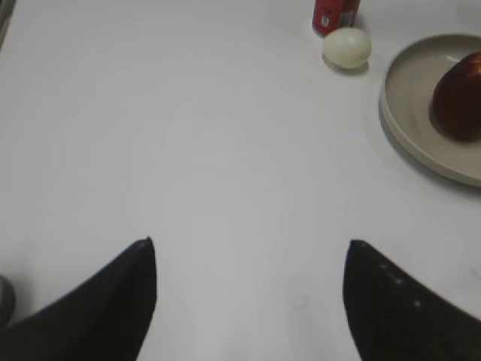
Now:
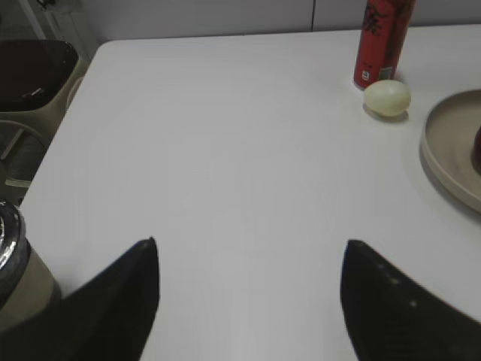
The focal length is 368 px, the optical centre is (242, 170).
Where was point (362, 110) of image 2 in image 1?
[322, 61]
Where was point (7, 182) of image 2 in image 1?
out of view
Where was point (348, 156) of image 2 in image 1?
[307, 116]
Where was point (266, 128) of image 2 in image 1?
[220, 87]
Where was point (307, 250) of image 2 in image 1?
[268, 223]
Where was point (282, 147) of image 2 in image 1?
[239, 109]
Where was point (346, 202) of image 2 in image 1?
[305, 169]
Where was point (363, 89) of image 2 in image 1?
[322, 36]
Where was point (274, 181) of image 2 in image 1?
[232, 150]
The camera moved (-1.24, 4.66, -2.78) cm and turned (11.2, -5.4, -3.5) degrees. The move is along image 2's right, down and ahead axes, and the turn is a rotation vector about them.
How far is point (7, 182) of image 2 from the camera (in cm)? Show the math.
In image 1: out of view, so can't triangulate
Depth ≈ 113.7 cm
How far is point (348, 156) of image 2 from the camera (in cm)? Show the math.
In image 1: (307, 116)
Lens distortion: small
With the camera's turn undone = (307, 116) rotated by (-11.2, 5.4, 3.5) degrees = (344, 193)
Shift in y = 193 - 156 = 37 px
Pixels from centre = 193 - 170 = 23 px
Depth = (focal length * move down - pixels from centre * move ahead) / shift = (368 * 4.66 - 23 * (-2.78)) / 37 = (1714.88 - (-63.94)) / 37 = 1778.82 / 37 = 48.1 cm
